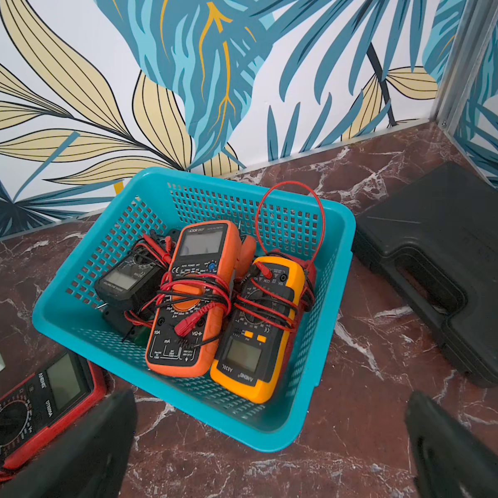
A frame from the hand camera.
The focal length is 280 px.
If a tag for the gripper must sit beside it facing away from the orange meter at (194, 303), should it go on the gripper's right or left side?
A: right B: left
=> A
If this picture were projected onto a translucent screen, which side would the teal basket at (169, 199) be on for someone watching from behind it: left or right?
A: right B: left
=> A
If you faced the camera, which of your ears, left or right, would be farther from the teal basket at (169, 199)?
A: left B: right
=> A
